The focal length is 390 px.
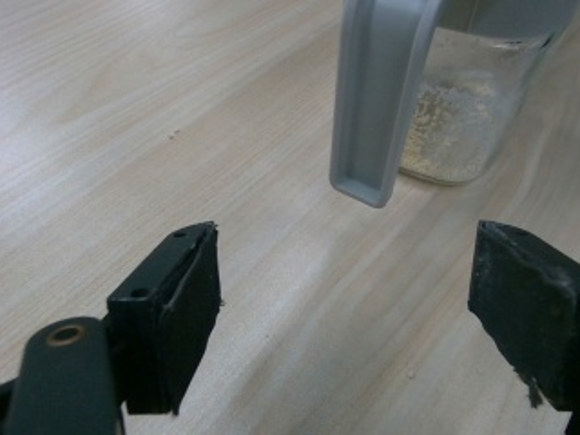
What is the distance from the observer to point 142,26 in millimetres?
256

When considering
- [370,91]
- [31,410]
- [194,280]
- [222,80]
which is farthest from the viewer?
[222,80]

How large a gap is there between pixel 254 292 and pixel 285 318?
15 millimetres

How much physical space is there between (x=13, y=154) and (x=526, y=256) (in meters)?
0.22

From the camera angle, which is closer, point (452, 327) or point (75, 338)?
point (75, 338)

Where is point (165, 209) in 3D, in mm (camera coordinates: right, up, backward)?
(-52, 3, -169)

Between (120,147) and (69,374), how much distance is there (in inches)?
6.05

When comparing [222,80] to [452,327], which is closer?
[452,327]

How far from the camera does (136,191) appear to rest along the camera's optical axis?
0.577 ft

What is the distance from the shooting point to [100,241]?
161mm

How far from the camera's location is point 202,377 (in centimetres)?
12.8

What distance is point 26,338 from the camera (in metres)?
0.14

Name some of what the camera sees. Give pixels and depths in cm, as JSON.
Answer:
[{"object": "jar", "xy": [464, 116], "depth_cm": 13.7}]

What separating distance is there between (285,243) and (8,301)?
0.10 m

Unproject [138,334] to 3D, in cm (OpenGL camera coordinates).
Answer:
(-2.5, -1.9, -6.7)

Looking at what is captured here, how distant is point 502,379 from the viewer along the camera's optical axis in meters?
0.12

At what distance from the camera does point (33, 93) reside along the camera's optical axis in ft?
0.72

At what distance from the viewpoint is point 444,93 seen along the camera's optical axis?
0.432 ft
